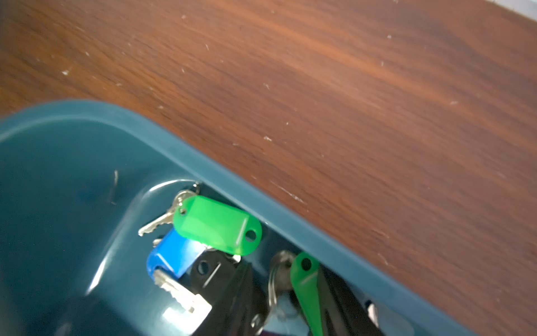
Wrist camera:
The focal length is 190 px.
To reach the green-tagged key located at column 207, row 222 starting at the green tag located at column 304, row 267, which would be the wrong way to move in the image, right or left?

Right.

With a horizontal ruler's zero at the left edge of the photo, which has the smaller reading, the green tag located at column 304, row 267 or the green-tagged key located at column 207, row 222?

The green-tagged key.

